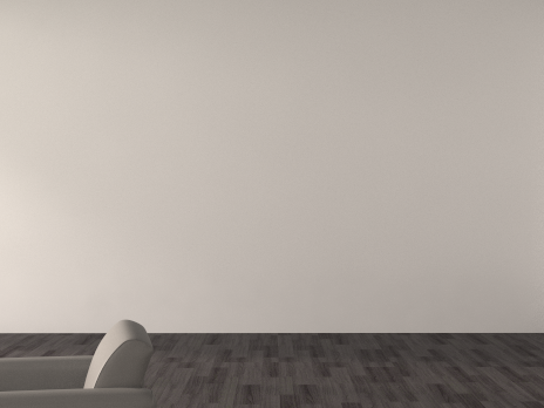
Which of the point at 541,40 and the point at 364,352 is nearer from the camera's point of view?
the point at 364,352

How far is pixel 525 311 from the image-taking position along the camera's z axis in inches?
375

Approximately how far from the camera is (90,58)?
9525 mm

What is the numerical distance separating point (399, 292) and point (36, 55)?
3905mm

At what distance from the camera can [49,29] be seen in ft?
31.2

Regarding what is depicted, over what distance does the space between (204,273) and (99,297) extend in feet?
3.15

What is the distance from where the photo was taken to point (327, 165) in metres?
9.53

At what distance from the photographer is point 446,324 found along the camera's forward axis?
31.3 feet

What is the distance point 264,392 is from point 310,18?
13.6ft

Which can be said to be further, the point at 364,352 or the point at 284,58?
the point at 284,58

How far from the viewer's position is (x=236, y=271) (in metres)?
9.53

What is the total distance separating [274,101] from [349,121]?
0.71 meters

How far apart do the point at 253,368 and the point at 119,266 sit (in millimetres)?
2449

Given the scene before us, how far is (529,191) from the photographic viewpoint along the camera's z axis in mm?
9522

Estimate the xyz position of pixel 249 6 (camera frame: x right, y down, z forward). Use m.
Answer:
(-0.20, -1.80, 9.52)

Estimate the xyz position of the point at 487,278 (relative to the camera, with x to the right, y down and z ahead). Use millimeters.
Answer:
(1998, 693, 9526)

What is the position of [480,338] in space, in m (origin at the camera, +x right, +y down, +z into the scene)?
(1.86, 1.20, 9.15)

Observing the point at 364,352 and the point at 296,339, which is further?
the point at 296,339

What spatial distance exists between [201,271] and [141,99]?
5.41 ft

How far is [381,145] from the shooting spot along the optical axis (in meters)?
9.53

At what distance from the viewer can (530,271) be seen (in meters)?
9.52
